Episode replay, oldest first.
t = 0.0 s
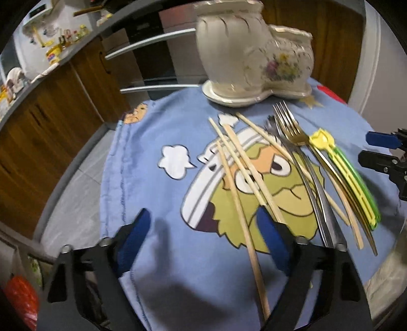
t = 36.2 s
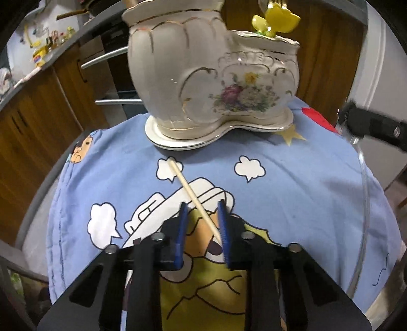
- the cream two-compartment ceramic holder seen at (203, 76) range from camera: 99 mm
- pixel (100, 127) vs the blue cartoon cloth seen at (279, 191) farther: pixel (100, 127)
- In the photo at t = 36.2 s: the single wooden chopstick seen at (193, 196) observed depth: 137 mm
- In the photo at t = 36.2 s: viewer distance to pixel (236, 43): 101 mm
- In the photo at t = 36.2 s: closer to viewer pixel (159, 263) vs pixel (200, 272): pixel (159, 263)
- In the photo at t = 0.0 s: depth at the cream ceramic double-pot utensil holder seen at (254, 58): 138 mm
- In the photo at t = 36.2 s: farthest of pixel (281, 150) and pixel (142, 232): pixel (281, 150)
